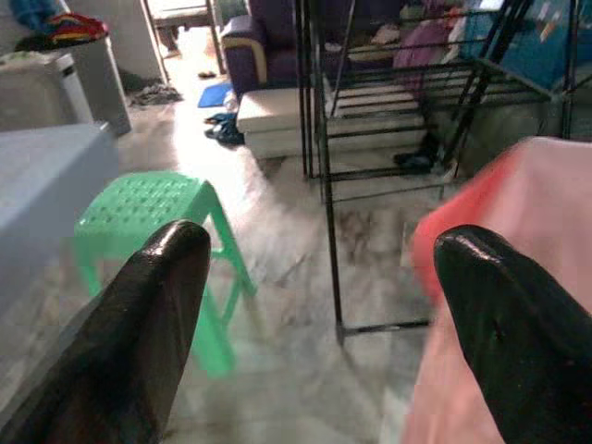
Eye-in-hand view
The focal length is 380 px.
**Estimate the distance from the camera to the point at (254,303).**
It's about 1.034 m away.

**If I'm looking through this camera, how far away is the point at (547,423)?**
0.062 m, roughly.

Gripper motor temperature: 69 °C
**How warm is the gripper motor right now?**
The gripper motor is at 69 °C.

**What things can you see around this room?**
I can see a plastic stool, a black metal rack, a sofa, some pink fabric, a white box and scattered clothes.

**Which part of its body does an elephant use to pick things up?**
An elephant picks things up with its trunk.

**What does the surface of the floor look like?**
Shiny and grey with mottled, marble-like patches

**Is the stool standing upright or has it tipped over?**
The stool is standing upright on its legs.

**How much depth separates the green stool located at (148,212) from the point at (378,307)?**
Something like 0.255 m.

